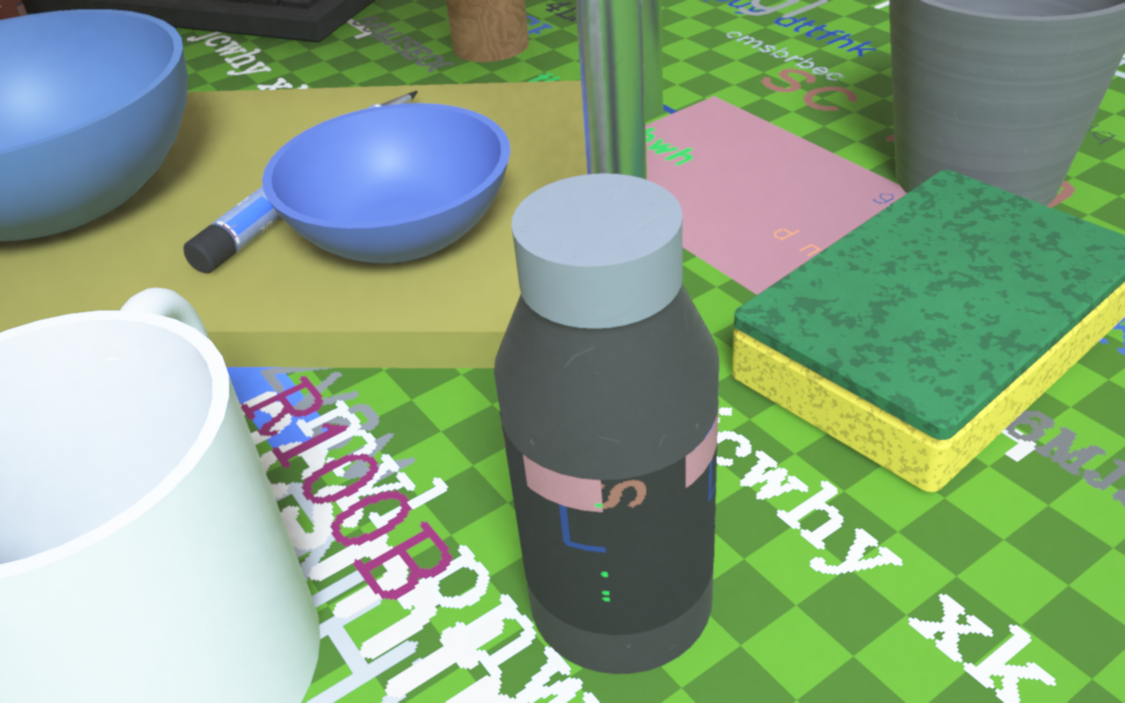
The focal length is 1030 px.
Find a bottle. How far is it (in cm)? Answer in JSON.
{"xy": [610, 424], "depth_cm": 18.5}
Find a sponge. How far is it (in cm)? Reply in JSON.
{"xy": [933, 323], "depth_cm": 27.9}
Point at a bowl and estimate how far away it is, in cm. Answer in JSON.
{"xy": [388, 180], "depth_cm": 37.0}
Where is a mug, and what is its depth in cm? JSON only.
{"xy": [166, 561], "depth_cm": 18.3}
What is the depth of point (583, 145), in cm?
39.2
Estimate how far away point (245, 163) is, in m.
0.40
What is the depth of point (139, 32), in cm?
40.0
